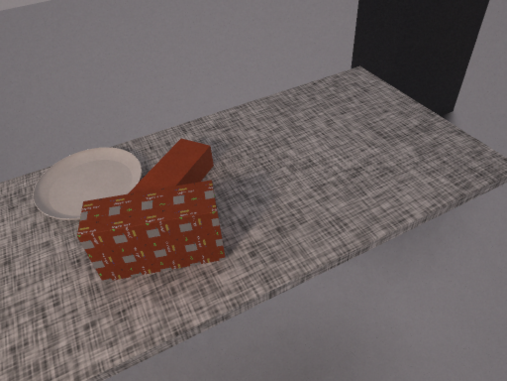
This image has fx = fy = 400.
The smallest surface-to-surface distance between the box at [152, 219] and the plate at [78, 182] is 82 mm.
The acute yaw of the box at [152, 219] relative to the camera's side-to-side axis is 10°.
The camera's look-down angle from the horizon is 44°.
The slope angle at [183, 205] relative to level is 0°.
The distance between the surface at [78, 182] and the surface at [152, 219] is 387 mm.
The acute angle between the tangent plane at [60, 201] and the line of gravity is 90°.
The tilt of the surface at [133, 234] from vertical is 0°.
